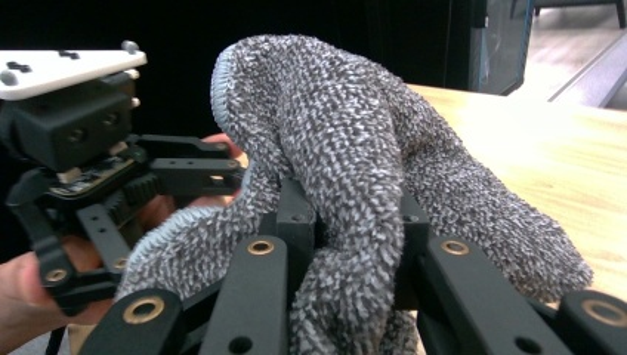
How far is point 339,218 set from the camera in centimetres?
7.6

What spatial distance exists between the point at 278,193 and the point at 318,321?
0.039 metres

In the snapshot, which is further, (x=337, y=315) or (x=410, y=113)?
(x=410, y=113)

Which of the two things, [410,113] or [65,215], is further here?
[65,215]

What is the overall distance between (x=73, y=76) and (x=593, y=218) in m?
0.369

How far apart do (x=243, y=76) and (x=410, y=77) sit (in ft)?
4.673

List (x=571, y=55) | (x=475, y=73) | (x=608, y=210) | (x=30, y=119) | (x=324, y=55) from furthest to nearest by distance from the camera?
(x=571, y=55) → (x=475, y=73) → (x=608, y=210) → (x=30, y=119) → (x=324, y=55)

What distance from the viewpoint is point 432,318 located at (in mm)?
69

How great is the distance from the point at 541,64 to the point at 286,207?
2517 millimetres

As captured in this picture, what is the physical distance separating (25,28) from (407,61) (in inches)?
48.73

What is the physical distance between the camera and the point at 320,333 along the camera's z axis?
0.208 ft

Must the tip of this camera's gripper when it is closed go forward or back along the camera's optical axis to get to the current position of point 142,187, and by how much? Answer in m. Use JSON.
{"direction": "forward", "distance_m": 0.057}

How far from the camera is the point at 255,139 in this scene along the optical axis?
94 mm

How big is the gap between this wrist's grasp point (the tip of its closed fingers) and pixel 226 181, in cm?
9.1

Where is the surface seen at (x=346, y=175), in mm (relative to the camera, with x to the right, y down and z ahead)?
(8, 0, 76)

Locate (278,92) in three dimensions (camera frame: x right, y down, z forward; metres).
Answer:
(-0.010, -0.025, 0.096)

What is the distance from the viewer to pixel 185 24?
0.961m

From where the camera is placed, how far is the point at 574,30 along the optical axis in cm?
237.3

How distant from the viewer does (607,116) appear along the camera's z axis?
381mm

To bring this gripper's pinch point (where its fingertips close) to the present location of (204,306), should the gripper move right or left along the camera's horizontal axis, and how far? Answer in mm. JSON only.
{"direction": "left", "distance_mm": 31}

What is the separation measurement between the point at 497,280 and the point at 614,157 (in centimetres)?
37.5

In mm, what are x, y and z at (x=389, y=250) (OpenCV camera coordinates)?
(17, 16, 69)

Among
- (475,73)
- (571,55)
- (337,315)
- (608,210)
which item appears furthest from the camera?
(571,55)

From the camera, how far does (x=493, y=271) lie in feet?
0.210

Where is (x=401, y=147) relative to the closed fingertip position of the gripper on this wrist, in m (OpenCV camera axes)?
(0.022, -0.017, -0.002)

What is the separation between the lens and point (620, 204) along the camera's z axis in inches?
10.75

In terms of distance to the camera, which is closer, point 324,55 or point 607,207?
point 324,55
